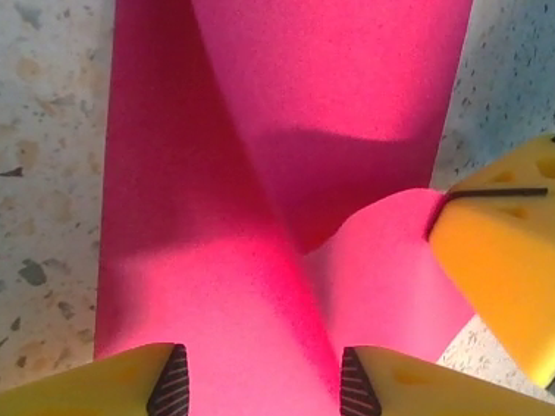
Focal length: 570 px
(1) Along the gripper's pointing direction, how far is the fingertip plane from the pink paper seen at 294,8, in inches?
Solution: Approx. 1.4 in.
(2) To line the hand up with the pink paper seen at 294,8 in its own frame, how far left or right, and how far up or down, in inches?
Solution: Right: 0.2 in / up: 2.0 in.
